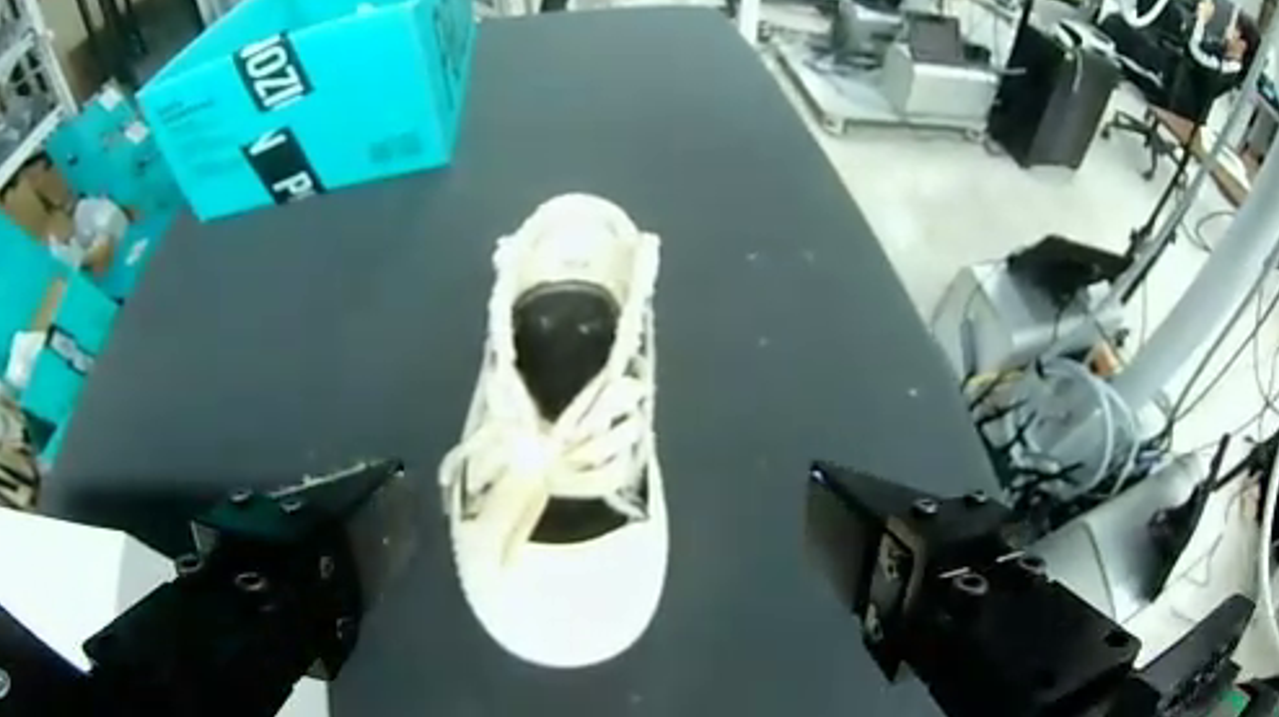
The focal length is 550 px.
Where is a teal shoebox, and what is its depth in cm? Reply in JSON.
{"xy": [322, 86], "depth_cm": 38.7}
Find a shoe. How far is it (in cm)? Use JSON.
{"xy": [552, 493], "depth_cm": 17.8}
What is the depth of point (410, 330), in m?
0.344
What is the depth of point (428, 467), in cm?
27.7
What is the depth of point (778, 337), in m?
0.326
